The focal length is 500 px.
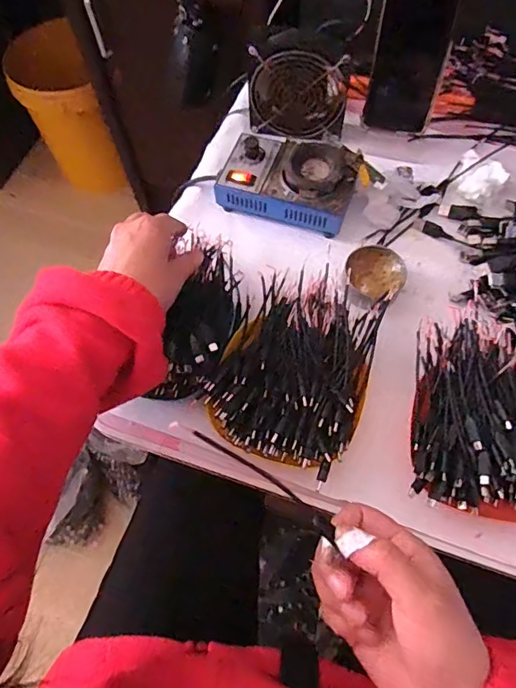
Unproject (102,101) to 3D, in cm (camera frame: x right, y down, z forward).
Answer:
(-29.5, -46.0, 94.8)

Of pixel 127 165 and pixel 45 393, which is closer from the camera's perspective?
pixel 45 393

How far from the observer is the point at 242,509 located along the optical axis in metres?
0.550

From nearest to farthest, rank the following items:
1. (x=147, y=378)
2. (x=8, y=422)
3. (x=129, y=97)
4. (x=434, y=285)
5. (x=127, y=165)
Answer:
1. (x=8, y=422)
2. (x=147, y=378)
3. (x=434, y=285)
4. (x=129, y=97)
5. (x=127, y=165)

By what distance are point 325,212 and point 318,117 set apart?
146 mm

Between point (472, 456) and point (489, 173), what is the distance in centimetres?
35.3

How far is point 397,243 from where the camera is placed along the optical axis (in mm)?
563

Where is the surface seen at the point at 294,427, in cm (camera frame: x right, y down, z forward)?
(3.0, 7.0, 41.9)

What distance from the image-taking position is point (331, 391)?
1.426ft

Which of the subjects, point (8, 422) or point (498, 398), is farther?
point (498, 398)

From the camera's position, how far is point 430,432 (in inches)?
16.85

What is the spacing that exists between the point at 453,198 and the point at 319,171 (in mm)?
170

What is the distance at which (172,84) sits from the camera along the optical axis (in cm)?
76.2

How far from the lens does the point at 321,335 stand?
1.511ft

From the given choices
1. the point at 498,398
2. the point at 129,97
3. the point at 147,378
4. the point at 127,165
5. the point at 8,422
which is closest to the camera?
the point at 8,422

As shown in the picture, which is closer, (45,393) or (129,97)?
(45,393)

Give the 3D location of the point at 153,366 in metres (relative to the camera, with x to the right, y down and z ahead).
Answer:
(-0.078, 0.017, 0.373)

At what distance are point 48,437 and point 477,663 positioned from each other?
0.277 meters

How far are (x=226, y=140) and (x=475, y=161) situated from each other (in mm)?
307

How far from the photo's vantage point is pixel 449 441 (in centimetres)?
41.3

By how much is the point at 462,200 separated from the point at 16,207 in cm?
120.6

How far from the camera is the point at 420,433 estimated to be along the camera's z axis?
43.1cm

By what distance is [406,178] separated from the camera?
1.930 feet
